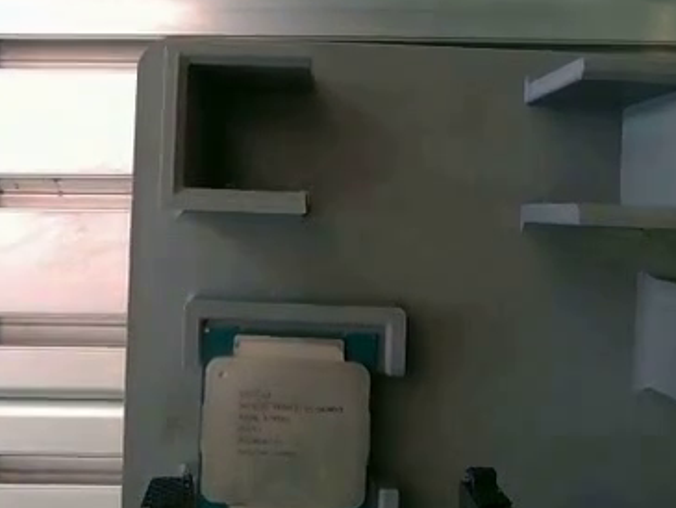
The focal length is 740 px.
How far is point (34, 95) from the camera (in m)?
0.210
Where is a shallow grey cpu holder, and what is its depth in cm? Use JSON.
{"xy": [649, 175], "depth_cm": 18.8}
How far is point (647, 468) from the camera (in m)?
0.204
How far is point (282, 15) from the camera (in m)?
0.210
